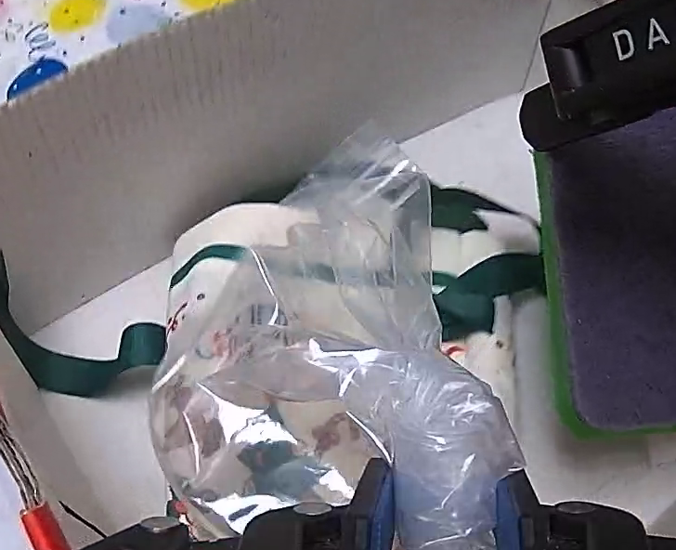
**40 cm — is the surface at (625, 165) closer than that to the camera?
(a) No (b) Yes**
b

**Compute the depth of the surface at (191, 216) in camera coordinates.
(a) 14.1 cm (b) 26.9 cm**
b

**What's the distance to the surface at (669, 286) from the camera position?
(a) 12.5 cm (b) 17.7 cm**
b

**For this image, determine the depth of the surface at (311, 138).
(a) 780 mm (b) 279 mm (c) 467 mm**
b

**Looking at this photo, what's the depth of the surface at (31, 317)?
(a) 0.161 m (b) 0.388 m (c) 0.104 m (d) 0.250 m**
d

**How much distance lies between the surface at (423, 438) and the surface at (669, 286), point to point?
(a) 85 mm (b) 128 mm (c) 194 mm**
a

